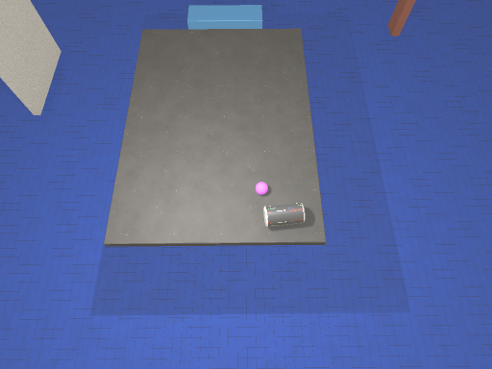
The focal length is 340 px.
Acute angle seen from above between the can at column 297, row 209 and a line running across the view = 7 deg
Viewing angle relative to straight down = 26 deg
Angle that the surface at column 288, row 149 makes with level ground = 0 deg
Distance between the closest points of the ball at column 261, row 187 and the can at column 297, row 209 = 5.1 cm
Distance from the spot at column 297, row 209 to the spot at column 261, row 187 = 14.0 cm
